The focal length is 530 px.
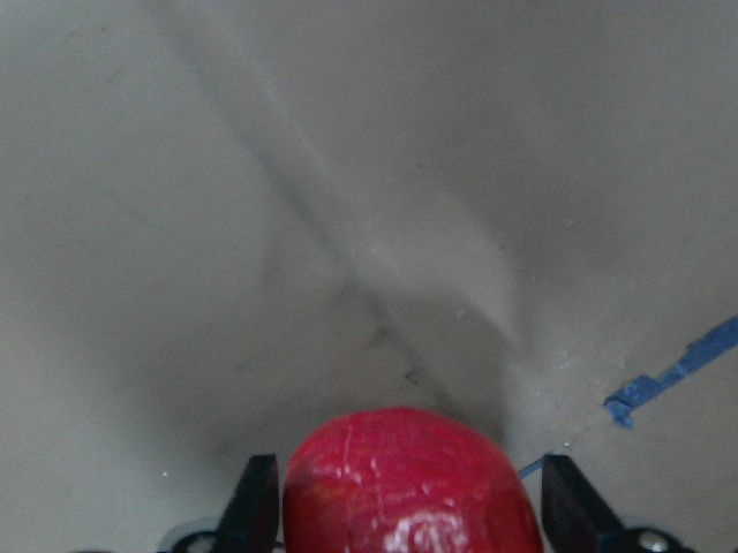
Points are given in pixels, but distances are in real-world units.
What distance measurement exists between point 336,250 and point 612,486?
135 millimetres

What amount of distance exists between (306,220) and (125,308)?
69mm

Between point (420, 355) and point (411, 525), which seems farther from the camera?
point (420, 355)

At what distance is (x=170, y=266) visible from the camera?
17.7 centimetres

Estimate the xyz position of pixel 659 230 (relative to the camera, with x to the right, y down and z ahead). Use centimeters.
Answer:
(9.4, -1.5, 17.5)

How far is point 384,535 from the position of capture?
0.147 meters

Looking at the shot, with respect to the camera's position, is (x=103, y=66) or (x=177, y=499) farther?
(x=177, y=499)

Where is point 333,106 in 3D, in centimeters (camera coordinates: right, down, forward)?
(-1.2, -5.2, 16.5)

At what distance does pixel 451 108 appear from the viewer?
0.166 metres

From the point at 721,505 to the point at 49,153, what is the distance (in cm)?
26.6

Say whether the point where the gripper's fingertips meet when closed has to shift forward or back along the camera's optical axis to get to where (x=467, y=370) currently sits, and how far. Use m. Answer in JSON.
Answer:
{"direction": "forward", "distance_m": 0.025}

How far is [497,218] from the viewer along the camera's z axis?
174 mm

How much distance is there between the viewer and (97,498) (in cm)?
19.7

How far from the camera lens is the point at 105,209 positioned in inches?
6.77

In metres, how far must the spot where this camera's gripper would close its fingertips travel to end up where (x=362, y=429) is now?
0.020

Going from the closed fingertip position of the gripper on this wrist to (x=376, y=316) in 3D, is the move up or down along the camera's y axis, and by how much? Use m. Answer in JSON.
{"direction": "up", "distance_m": 0.045}

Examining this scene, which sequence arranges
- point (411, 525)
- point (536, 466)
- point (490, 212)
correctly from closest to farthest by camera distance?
point (411, 525) → point (490, 212) → point (536, 466)

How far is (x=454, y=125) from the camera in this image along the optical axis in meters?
0.167

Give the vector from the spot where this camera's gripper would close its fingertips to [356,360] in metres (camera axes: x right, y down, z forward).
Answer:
(-0.018, -0.029, 0.024)

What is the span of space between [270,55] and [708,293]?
163 millimetres

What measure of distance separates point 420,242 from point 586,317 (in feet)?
0.206

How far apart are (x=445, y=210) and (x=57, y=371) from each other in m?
0.145

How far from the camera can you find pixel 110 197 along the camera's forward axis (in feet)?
0.561

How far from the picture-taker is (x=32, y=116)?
0.165 meters

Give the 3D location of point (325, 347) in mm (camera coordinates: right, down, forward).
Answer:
(-17, 25, 184)

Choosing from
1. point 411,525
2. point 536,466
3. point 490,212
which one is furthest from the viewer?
point 536,466

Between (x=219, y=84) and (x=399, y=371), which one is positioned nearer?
(x=219, y=84)
